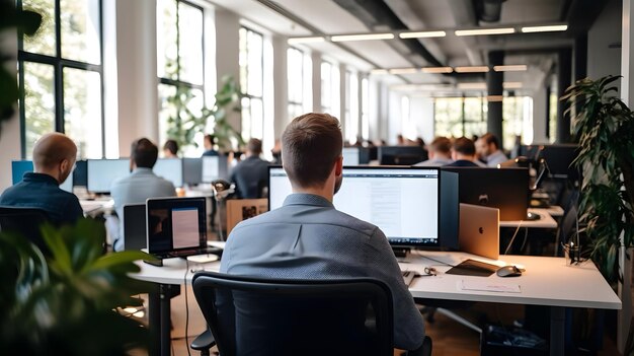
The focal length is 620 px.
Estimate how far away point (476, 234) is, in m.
3.014
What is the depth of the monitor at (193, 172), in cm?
774.6
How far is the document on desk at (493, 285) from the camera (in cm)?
242.4
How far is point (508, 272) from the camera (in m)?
2.625
